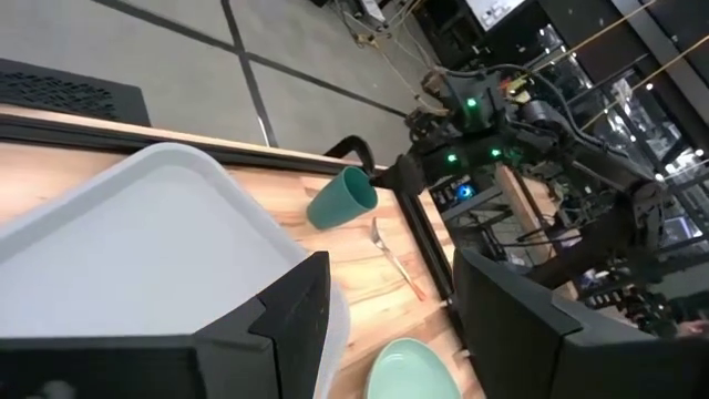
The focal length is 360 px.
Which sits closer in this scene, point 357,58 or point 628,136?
point 357,58

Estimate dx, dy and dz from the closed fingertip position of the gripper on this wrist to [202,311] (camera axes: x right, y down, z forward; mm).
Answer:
(-184, 102, 289)

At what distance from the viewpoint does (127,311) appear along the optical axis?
345mm

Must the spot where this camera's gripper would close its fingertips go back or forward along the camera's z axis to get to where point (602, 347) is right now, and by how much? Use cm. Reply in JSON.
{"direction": "back", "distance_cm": 5.9}

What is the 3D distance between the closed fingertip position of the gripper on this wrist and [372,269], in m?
0.57

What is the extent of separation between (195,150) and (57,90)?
1.456 feet

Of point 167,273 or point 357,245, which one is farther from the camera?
point 357,245

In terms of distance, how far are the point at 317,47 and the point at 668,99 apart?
3963mm

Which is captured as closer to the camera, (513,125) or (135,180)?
(135,180)

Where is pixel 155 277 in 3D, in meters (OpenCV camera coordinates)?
(-0.215, 0.079, 0.379)

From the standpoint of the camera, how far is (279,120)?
2217mm

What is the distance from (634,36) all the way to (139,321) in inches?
215.08

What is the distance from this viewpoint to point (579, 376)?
0.05 metres

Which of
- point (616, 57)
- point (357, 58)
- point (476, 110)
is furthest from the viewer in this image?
point (616, 57)

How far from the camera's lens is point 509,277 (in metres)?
0.09

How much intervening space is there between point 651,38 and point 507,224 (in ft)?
9.62

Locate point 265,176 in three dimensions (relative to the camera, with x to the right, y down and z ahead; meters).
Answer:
(-0.148, -0.042, 0.576)

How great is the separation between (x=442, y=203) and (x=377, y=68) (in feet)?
6.64

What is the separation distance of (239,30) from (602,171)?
8.103ft

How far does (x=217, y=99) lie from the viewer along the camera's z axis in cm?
188.1

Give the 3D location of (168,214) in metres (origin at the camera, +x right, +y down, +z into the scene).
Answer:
(-0.224, 0.013, 0.424)

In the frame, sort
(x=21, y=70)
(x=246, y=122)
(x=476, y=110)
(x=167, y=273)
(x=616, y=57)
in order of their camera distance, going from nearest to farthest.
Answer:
(x=167, y=273), (x=476, y=110), (x=21, y=70), (x=246, y=122), (x=616, y=57)

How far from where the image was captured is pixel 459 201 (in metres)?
2.81

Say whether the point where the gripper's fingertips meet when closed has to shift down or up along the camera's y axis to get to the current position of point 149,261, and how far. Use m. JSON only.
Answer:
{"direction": "down", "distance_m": 0.043}

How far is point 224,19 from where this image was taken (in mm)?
2313

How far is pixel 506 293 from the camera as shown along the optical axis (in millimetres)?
75

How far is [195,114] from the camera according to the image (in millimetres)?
1714
